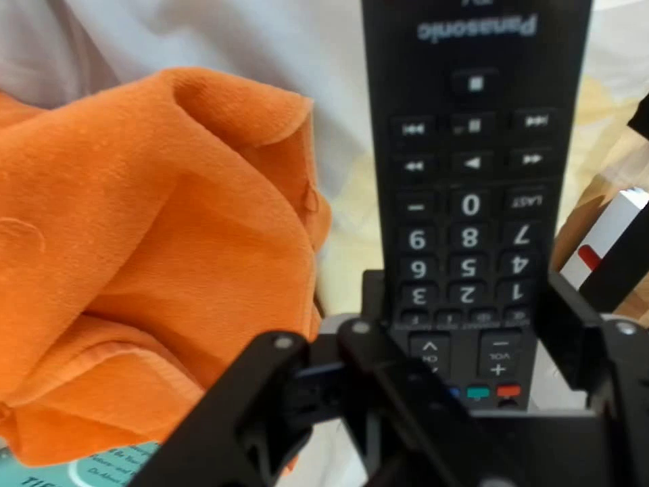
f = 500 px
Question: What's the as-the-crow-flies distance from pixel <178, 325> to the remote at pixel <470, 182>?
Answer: That's roughly 27.1 centimetres.

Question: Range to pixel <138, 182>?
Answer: It's roughly 25.0 centimetres from the lens.

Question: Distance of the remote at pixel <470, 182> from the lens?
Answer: 13.6 centimetres, roughly.

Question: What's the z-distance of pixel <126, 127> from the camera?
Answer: It's about 23.2 centimetres away.

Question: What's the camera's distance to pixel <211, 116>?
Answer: 26.1 centimetres from the camera.

